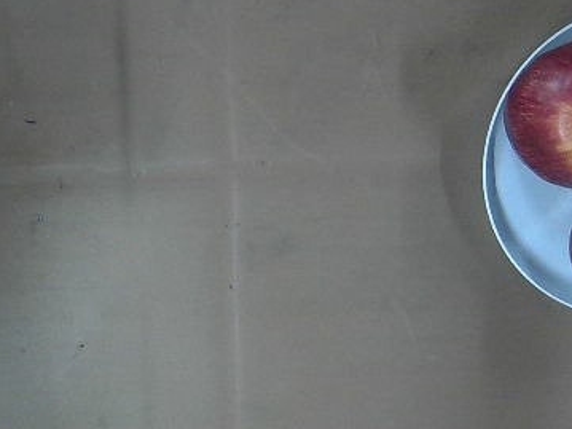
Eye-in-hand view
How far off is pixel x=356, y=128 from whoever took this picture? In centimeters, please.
44.9 centimeters
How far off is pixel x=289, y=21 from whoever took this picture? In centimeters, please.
43.6 centimeters
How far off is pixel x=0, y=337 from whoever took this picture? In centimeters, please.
44.8 centimeters
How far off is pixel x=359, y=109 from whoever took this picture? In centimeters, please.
44.8 centimeters
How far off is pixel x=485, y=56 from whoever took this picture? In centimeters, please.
44.9 centimeters
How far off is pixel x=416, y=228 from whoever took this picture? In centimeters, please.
46.2 centimeters
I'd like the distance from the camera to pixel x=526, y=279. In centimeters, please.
47.3 centimeters
